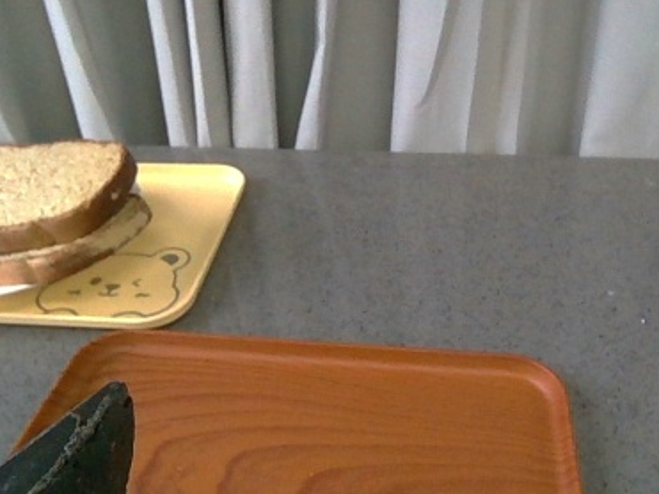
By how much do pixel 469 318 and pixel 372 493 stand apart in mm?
158

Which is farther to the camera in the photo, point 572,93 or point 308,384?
point 572,93

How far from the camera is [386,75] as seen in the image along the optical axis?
2.206 ft

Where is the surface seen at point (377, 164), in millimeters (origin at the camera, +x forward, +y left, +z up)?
(680, -47, 79)

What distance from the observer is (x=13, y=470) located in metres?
0.080

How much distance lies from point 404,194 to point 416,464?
29.9 cm

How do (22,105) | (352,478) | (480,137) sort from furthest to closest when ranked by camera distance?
(22,105)
(480,137)
(352,478)

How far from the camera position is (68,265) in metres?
0.519

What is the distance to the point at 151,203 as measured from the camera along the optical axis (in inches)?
24.91

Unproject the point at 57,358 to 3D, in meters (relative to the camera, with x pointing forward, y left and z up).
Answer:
(0.474, 0.178, -0.073)

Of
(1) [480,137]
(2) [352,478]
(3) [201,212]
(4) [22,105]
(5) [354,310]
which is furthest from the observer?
(4) [22,105]

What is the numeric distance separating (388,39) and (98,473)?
612 mm

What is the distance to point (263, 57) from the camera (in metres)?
0.664

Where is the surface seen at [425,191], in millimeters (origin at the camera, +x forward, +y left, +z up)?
(634, -87, 50)

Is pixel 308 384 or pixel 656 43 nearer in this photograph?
pixel 308 384

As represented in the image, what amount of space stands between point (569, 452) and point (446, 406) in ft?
0.246

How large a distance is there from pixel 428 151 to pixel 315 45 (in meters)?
0.148

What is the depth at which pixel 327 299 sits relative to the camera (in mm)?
509

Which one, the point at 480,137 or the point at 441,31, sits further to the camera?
the point at 480,137

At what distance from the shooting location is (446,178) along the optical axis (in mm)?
652

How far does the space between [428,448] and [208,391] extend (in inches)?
5.45

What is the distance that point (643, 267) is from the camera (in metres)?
0.522

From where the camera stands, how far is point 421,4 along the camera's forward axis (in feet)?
1.971
